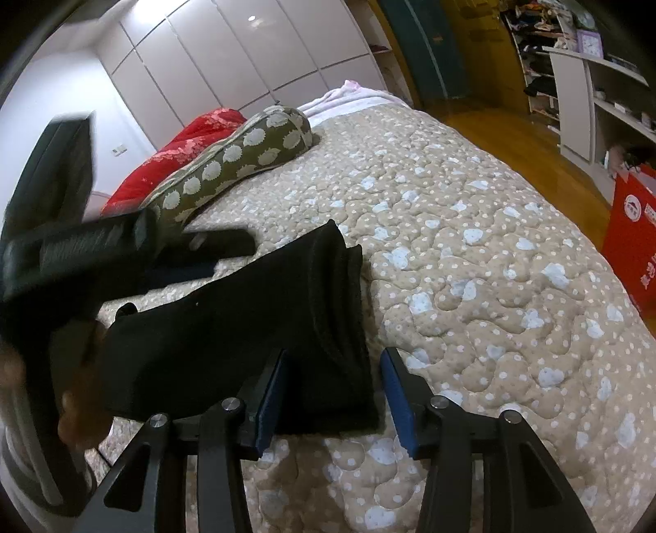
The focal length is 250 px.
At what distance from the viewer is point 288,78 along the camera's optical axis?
1434mm

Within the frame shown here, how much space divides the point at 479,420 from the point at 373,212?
0.162m

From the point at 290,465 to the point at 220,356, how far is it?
79mm

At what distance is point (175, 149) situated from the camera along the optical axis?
73.7 centimetres

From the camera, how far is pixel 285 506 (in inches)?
3.33

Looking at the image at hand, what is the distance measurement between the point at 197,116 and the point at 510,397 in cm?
252.3

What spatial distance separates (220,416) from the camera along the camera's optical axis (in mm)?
69

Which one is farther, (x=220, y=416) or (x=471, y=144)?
(x=471, y=144)

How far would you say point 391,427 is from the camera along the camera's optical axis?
0.094 m

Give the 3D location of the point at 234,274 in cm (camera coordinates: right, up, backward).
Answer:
(-6.9, 1.2, -17.5)

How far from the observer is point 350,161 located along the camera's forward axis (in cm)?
26.6

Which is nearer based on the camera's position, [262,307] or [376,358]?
[376,358]

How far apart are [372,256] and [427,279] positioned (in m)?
0.043

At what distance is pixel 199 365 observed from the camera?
0.476 ft

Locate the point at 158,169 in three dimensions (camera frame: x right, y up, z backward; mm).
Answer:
(-596, 427, -660)

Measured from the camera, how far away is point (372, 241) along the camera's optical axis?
17.2 cm

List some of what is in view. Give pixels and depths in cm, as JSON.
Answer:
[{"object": "wooden floor", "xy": [513, 135], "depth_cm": 119.4}, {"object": "red blanket", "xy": [181, 152], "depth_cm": 74.7}, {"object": "beige quilted bed", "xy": [472, 267], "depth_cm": 12.5}, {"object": "green dotted bolster pillow", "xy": [246, 156], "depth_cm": 37.9}, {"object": "black pants", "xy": [230, 328], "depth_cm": 15.1}]

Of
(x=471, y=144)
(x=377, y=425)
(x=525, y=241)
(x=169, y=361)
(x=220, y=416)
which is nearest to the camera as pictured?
(x=220, y=416)
